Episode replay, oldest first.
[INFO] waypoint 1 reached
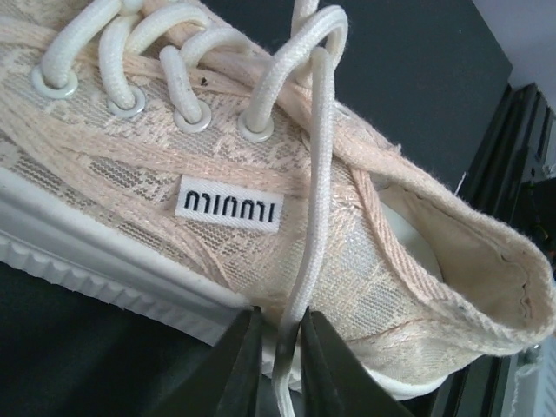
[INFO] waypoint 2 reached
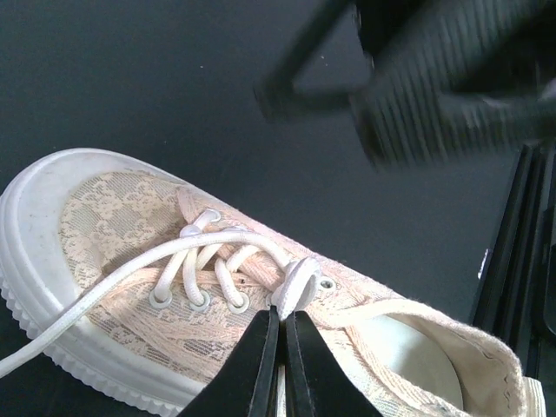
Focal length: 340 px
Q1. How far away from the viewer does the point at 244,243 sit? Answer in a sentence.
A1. I'd estimate 15.2 cm.

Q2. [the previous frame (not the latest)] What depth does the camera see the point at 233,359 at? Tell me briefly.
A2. 6.4 cm, roughly.

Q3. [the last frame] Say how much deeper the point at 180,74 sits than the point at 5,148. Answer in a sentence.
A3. My estimate is 9.5 cm.

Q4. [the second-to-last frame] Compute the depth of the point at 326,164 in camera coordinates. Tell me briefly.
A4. Somewhere near 7.8 cm.

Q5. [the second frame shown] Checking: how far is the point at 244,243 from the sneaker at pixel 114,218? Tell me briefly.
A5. Estimated: 6.1 cm.

